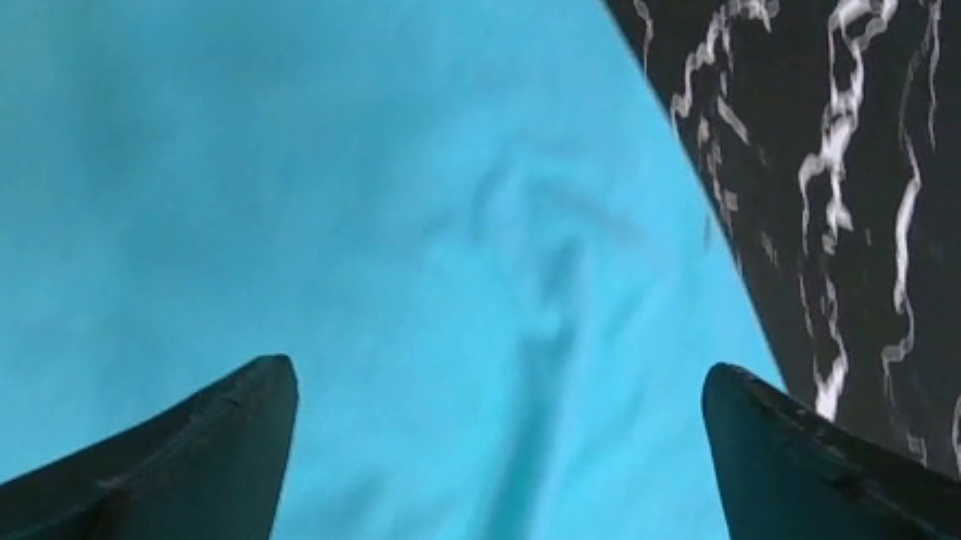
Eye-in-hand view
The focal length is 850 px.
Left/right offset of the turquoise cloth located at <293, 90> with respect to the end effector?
51 mm left
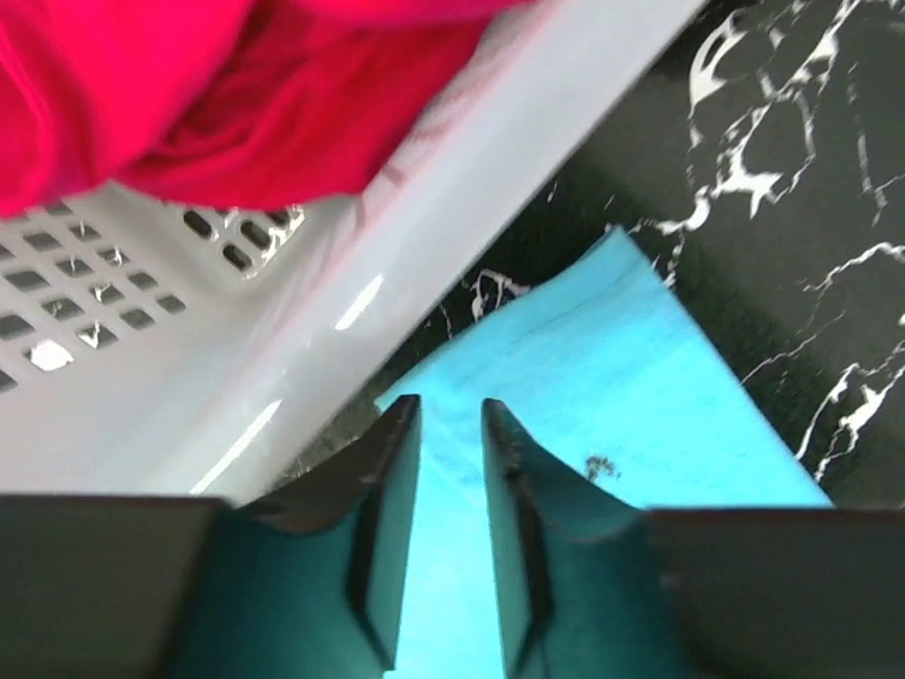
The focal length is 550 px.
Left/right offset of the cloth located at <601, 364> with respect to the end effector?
50 mm right
